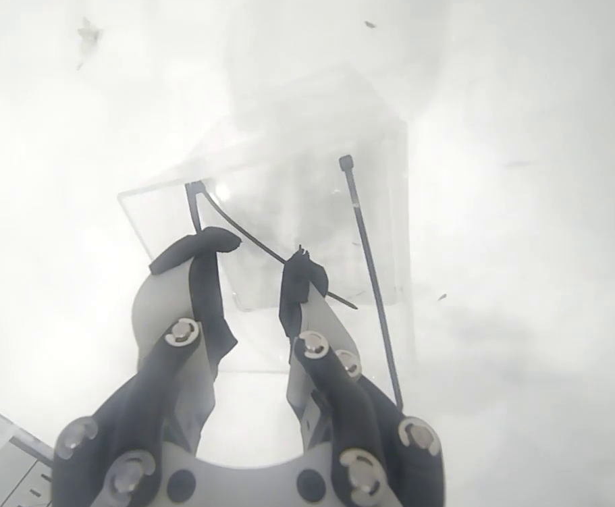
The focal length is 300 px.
From the lens, the surface at (608, 105) is about 112 mm away.
In this photo, of the surface at (431, 466) and the surface at (276, 455), the more distant one is the surface at (276, 455).
Measured from the camera, the surface at (266, 110) is 122 mm away.
Measured point to point, the surface at (276, 455) and the surface at (470, 464) are 143 mm apart.
Along the camera's viewing axis, the surface at (410, 284) is 152 mm out.
